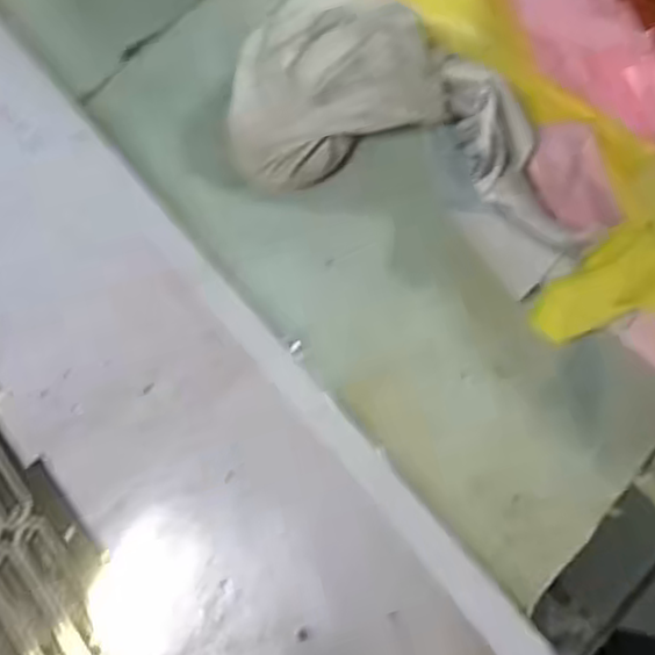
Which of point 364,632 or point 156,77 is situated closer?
point 364,632

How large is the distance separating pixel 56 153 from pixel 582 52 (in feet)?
0.818

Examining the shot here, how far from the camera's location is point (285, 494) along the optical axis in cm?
35.3

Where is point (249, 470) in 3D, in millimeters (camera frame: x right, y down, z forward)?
(-31, 54, 355)

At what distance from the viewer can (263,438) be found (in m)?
0.357

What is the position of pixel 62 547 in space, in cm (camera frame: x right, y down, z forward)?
(-10.2, 8.1, 35.4)

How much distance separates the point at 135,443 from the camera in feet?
1.177

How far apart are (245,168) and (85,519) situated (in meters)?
0.156

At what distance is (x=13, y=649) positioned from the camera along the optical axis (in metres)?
0.348

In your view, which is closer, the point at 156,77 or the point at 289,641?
the point at 289,641

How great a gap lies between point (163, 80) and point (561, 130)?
0.628ft

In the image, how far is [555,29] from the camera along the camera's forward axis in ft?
1.203

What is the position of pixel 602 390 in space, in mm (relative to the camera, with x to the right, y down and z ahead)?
(116, 24, 364)

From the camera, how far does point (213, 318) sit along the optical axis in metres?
0.367

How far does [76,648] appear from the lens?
0.348 m

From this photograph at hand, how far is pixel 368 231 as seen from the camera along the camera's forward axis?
15.10 inches

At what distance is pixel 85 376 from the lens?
36.4cm

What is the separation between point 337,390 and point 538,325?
89 mm

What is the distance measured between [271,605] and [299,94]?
0.201 m

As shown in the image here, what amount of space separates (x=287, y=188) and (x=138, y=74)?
9.8 centimetres
